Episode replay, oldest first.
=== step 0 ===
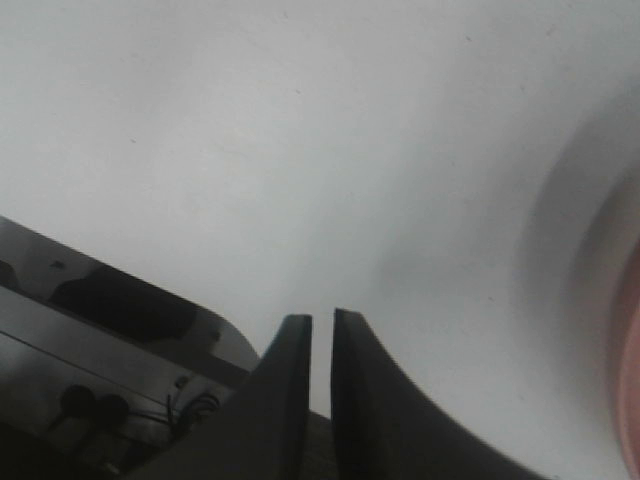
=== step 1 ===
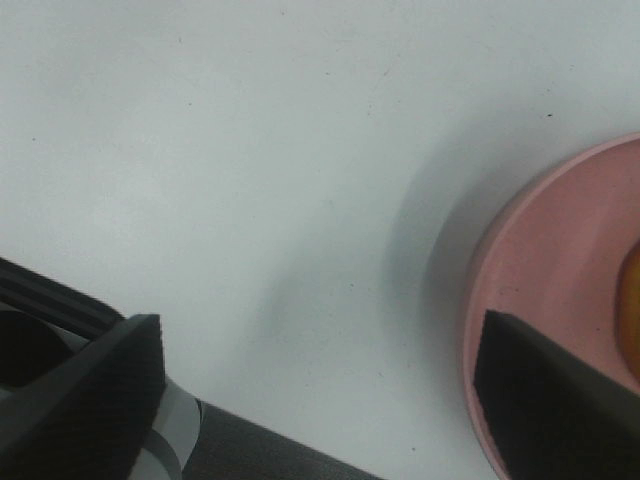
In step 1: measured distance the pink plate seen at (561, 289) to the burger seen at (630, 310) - 3.2 centimetres
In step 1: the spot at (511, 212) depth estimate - 25.7 centimetres
